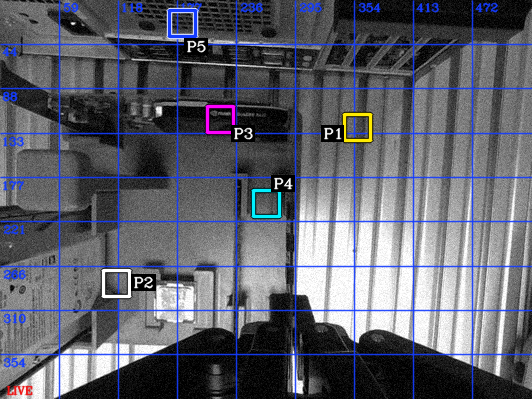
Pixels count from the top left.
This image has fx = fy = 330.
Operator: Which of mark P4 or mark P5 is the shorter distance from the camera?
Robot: mark P5
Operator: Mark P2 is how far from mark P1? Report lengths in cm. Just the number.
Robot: 26
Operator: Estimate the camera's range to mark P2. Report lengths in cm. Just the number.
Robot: 29
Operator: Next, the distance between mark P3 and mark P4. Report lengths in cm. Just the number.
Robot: 10
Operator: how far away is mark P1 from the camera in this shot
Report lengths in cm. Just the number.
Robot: 29
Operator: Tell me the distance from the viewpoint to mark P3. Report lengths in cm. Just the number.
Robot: 21
